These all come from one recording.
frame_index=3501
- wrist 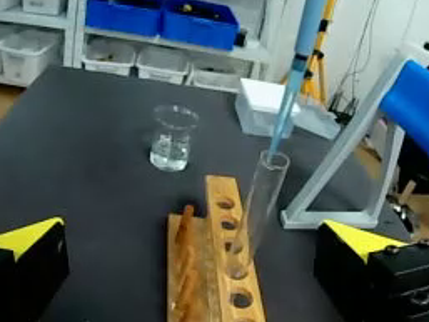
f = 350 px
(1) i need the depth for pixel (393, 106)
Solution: 364 mm
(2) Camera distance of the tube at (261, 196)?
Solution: 245 mm
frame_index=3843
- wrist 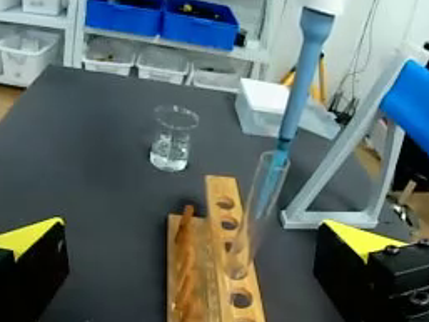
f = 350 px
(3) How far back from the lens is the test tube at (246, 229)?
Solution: 269 mm
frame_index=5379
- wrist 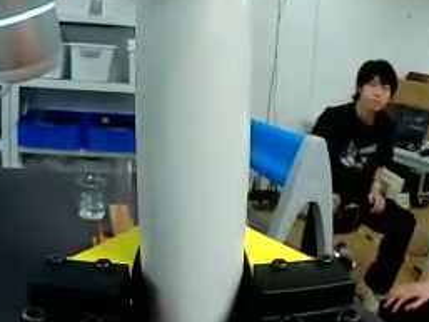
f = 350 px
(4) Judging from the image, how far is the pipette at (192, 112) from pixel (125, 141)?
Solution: 2117 mm
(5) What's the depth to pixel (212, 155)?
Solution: 76 mm
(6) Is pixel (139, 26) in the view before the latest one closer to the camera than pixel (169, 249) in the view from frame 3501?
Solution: no
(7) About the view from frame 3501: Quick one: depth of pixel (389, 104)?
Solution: 368 mm
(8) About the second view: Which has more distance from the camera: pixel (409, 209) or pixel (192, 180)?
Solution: pixel (409, 209)
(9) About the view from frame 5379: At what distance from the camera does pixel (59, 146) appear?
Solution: 2018 mm
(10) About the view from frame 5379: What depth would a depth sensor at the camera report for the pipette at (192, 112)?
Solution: 72 mm
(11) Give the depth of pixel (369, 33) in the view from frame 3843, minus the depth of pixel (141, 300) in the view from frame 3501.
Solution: 2131 mm
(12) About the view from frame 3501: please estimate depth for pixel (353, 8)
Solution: 2336 mm
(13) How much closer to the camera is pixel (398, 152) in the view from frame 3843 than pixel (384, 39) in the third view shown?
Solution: 2859 mm
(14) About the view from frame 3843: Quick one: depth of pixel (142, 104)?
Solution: 694 mm
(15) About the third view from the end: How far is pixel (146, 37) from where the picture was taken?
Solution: 1807 mm
